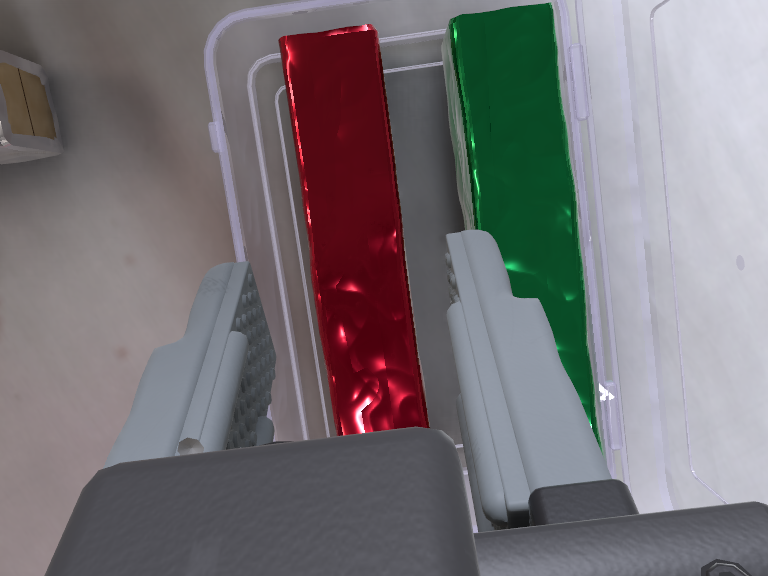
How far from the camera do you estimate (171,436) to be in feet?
0.344

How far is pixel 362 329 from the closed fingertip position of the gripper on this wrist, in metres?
0.053

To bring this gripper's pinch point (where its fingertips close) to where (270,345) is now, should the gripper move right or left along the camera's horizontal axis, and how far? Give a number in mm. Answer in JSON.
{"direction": "left", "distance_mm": 20}

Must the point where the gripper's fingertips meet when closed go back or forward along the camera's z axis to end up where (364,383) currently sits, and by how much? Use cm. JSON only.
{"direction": "forward", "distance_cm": 5.4}

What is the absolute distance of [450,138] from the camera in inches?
9.56

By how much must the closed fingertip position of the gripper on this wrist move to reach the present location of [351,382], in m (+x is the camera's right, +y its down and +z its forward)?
(-0.004, 0.027, 0.054)

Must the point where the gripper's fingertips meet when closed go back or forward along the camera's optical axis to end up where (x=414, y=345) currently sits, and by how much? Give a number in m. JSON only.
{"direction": "forward", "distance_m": 0.054}

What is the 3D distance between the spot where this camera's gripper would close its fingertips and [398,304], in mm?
53

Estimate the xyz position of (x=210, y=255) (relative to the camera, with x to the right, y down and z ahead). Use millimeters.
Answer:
(-63, -12, 248)

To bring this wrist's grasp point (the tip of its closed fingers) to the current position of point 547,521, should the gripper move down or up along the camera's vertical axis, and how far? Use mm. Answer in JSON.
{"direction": "down", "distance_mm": 26}

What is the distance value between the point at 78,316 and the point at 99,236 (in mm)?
31

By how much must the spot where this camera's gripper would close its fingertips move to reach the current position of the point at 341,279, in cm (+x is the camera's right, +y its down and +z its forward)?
(-0.7, -0.5, 5.0)

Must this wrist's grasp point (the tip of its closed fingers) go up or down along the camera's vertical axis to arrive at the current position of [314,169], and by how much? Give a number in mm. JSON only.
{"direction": "up", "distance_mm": 38}

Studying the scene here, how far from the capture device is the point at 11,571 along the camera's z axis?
264 millimetres

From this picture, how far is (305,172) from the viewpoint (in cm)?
20.5

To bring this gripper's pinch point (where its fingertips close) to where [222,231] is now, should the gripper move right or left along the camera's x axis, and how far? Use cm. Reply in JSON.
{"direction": "left", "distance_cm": 5.2}

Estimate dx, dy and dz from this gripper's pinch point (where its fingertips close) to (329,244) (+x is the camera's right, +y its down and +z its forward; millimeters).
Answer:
(-10, -15, 48)

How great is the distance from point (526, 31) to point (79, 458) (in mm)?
218

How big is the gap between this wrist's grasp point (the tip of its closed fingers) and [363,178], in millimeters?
58

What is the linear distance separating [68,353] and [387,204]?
137mm
